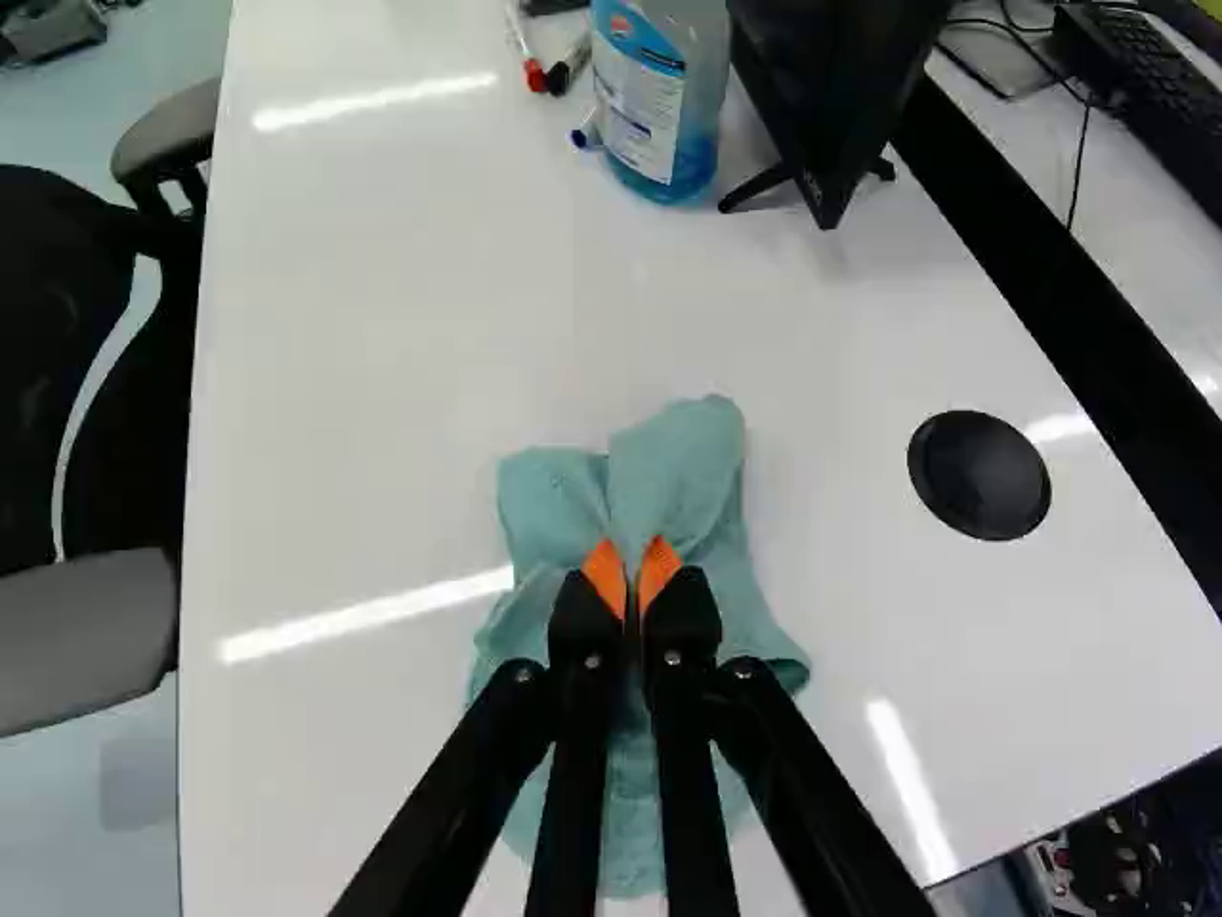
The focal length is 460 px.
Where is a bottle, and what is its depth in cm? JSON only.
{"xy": [659, 48], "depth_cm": 27.8}
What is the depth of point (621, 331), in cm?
32.7
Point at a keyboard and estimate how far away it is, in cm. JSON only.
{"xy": [1121, 37], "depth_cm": 40.2}
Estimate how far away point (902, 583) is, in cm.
26.3
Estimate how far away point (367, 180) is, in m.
0.383
